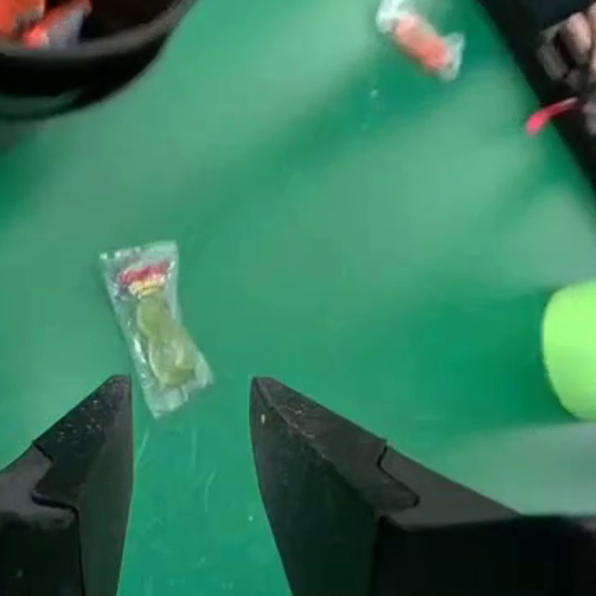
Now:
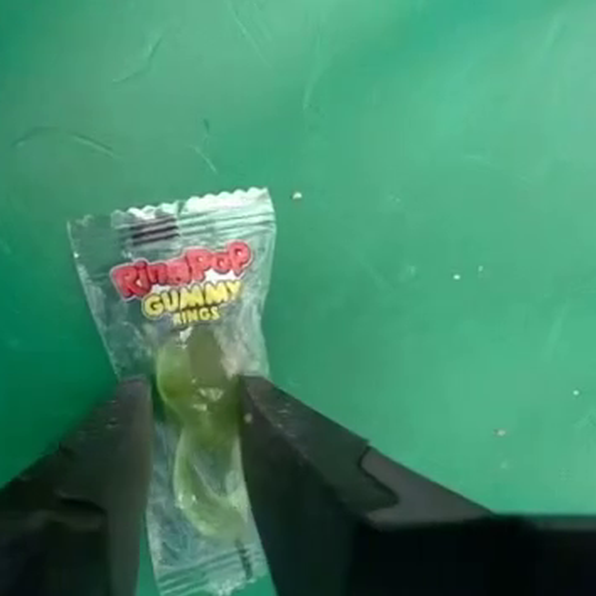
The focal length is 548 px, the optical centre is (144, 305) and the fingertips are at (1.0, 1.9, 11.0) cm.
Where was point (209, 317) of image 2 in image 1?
[154, 292]
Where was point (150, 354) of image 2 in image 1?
[135, 313]
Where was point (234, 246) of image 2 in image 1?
[162, 261]
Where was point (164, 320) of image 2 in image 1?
[138, 294]
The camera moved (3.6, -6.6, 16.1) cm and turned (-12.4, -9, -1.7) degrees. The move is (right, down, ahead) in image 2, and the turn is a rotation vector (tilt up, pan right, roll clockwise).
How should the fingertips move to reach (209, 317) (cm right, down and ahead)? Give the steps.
Same point in image 1: (154, 292)
Lens distortion: small
Without the rotation = (154, 292) rotated by (12.4, 9, 1.7) degrees = (245, 171)
Shift in y = 171 - 317 = -146 px
Pixels from centre = 171 - 305 = -134 px
Depth = (focal length * move down - pixels from centre * move ahead) / shift = (548 * (-6.6) - (-134) * 16.1) / (-146) = (-3616.8 - (-2157.4)) / (-146) = -1459.4 / (-146) = 10.0 cm
Right of the camera = (x - centre x) * depth / focal length = (209 - 144) * 10.0 / 548 = 1.2 cm
Down from the camera = (y - centre y) * depth / focal length = (317 - 305) * 10.0 / 548 = 0.2 cm
From the fingertips = (right, down, depth) - fingertips = (1.2, 0.2, 10.0) - (1.0, 1.9, 11.0) = (0.2, -1.7, -1.0) cm
Between the fingers? no
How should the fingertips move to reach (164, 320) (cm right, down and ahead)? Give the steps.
Same point in image 1: (138, 294)
Lens distortion: small
Without the rotation = (138, 294) rotated by (12.4, 9, 1.7) degrees = (228, 173)
Shift in y = 173 - 320 = -147 px
Pixels from centre = 173 - 305 = -132 px
Depth = (focal length * move down - pixels from centre * move ahead) / shift = (548 * (-6.6) - (-132) * 16.1) / (-147) = (-3616.8 - (-2125.2)) / (-147) = -1491.6 / (-147) = 10.1 cm
Right of the camera = (x - centre x) * depth / focal length = (164 - 144) * 10.1 / 548 = 0.4 cm
Down from the camera = (y - centre y) * depth / focal length = (320 - 305) * 10.1 / 548 = 0.3 cm
From the fingertips = (right, down, depth) - fingertips = (0.4, 0.3, 10.1) - (1.0, 1.9, 11.0) = (-0.6, -1.6, -0.9) cm
Between the fingers? no
